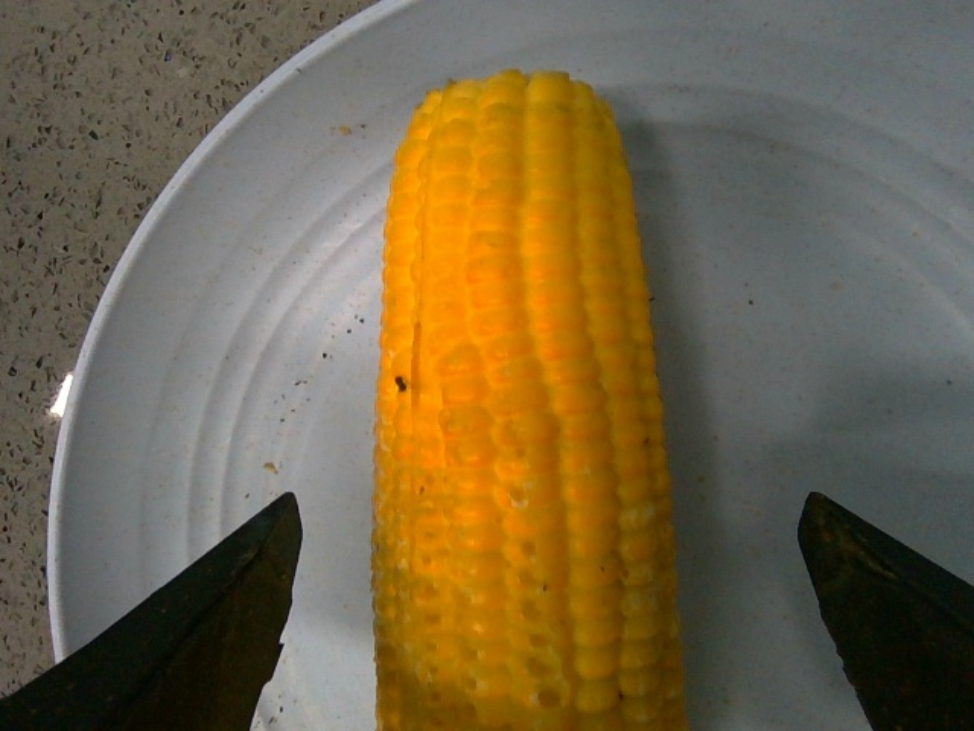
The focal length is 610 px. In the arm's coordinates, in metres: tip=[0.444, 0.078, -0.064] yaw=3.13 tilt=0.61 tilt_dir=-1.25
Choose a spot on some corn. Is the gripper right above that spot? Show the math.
Corn: pixel (524, 396)
Going straight down, the gripper lands at: (535, 509)
Gap right in the picture ≈ 0.002 m
Gap up in the picture ≈ 0.018 m
Picture right, in the arm's axes = (cos(yaw), sin(yaw)) = (cos(3.13), sin(3.13)) = (-1.000, 0.012)
Picture up, in the arm's axes = (-sin(yaw), cos(yaw)) = (-0.012, -1.000)
Move = gap right * picture right + gap up * picture up = 0.002 * (-1.000, 0.012) + 0.018 * (-0.012, -1.000) = (-0.002, -0.018) m
Target = tip + move = (0.444, 0.078) + (-0.002, -0.018) = (0.442, 0.060) m
Distance to move = sqrt((-0.002)^2 + (-0.018)^2) = 0.018 m
Lined up (within 0.02 m)? 0.018 < 0.02, so yes
